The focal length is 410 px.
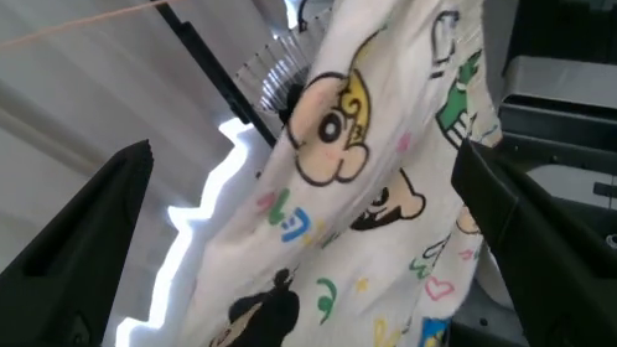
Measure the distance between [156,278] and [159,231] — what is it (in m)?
0.162

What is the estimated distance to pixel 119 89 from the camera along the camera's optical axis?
39.66 inches

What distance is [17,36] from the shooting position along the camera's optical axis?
0.787 m

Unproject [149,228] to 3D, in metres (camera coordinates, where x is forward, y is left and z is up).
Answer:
(1.203, 0.488, -0.170)

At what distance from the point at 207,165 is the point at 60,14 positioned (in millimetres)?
645

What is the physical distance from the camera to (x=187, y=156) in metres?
1.267

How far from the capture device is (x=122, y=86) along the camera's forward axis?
1.012m

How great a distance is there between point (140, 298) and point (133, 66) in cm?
69.9

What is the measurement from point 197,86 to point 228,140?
0.238m

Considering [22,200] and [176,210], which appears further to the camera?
[176,210]

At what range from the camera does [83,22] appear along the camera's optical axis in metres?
0.879

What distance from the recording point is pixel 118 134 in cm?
102.8

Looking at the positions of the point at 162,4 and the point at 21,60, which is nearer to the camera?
the point at 162,4

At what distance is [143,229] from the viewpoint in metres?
1.175

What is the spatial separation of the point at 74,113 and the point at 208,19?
510 millimetres

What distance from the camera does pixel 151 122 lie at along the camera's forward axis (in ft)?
3.669

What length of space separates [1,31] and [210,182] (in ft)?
2.490

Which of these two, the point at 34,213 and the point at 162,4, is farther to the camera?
the point at 34,213

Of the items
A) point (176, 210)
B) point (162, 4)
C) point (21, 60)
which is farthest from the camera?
point (176, 210)

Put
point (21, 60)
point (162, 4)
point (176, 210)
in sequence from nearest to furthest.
point (162, 4), point (21, 60), point (176, 210)

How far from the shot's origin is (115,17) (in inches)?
37.91

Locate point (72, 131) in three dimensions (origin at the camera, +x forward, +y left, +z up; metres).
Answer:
(0.937, 0.578, 0.101)

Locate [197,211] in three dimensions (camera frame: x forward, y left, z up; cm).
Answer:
(136.9, 38.2, -13.1)
